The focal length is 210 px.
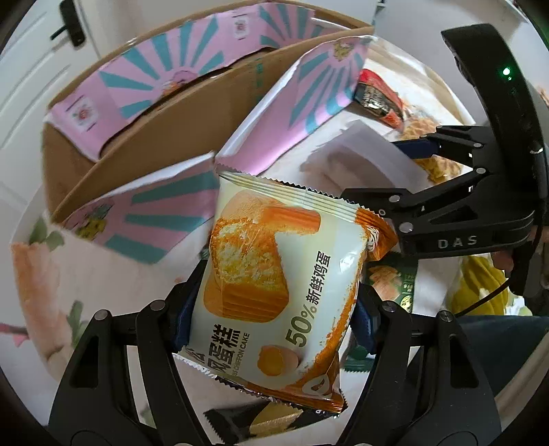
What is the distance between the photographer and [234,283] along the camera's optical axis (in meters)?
0.073

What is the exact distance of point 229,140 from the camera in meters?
0.099

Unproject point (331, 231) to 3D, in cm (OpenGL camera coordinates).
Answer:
(2.2, -0.8, -8.0)

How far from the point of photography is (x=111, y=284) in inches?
5.30

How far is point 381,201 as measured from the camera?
11.9 centimetres

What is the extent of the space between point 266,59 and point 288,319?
0.121 meters

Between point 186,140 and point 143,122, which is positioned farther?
point 186,140

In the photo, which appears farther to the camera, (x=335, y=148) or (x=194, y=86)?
(x=194, y=86)

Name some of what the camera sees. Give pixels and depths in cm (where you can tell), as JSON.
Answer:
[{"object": "green pack", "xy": [391, 284], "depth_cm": 13.5}, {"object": "box", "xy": [69, 164]}, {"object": "cake pack", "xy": [274, 288], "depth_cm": 7.2}, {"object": "white pack", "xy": [363, 154], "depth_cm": 14.9}]

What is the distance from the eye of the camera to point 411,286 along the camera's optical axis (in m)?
0.136

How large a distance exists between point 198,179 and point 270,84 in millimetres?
70

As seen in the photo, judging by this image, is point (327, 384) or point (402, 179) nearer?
point (327, 384)

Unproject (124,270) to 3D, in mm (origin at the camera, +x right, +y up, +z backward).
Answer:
(-128, -52, -141)

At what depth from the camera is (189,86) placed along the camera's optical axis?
222 millimetres

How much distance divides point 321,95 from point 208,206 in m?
0.138

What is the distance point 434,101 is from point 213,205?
39.4 centimetres

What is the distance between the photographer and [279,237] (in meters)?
0.078

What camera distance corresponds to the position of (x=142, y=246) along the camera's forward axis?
0.389ft
